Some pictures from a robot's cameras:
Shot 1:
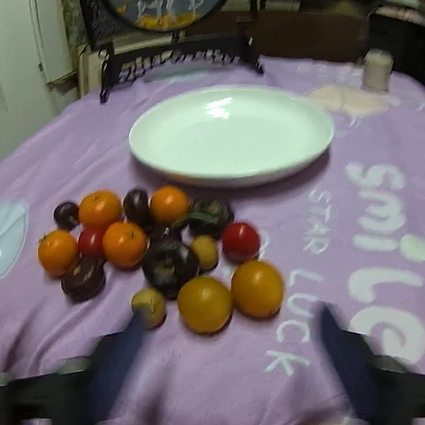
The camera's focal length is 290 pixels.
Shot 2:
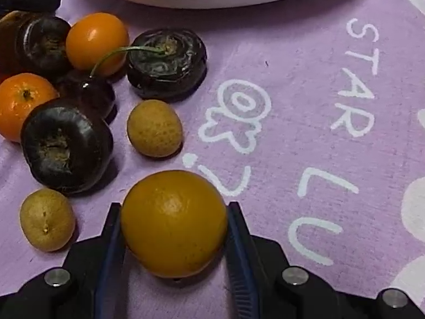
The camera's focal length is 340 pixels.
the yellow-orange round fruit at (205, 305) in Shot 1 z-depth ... 17 centimetres
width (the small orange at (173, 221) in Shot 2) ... 3 centimetres
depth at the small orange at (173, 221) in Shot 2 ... 10 centimetres
